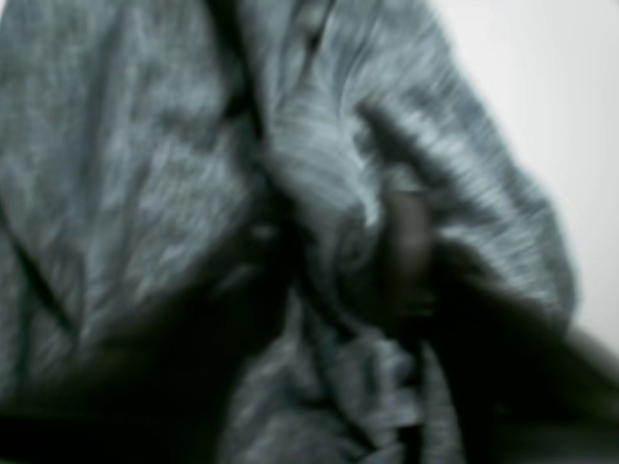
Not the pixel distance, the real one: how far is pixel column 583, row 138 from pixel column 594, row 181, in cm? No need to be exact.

Approx. 3 cm.

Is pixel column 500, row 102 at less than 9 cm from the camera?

Nope.

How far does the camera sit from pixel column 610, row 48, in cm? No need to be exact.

Approx. 30 cm.

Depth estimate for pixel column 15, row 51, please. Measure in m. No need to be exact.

Approx. 0.12 m.

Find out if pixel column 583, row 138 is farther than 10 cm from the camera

Yep.

